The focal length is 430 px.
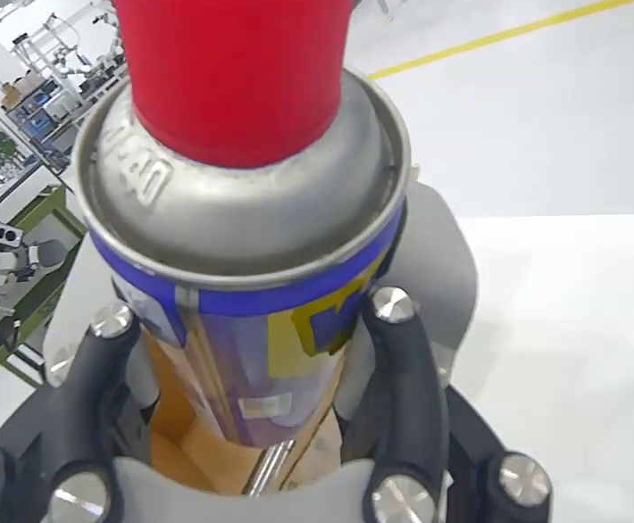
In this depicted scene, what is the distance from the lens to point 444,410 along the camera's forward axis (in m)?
0.079

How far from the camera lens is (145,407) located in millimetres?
92

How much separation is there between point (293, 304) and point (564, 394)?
414mm

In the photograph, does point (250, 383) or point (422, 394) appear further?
point (250, 383)

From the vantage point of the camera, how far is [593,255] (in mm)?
475

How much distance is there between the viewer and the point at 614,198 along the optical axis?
4.055 feet

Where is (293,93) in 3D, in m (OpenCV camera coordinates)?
(-0.004, -0.024, 0.060)

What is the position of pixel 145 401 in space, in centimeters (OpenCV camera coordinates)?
(-3.8, 3.1, 9.3)

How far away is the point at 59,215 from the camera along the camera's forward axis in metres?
1.694

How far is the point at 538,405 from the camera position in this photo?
1.365 feet

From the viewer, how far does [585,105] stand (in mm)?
1506

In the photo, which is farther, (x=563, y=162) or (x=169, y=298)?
(x=563, y=162)

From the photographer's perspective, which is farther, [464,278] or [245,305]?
[464,278]

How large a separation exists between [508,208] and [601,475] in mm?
1158

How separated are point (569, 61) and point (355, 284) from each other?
6.786ft

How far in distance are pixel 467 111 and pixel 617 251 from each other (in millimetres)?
1568

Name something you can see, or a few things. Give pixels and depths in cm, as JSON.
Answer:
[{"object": "spray can", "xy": [239, 259], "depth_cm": 7.1}]

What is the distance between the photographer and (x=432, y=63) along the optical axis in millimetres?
2291
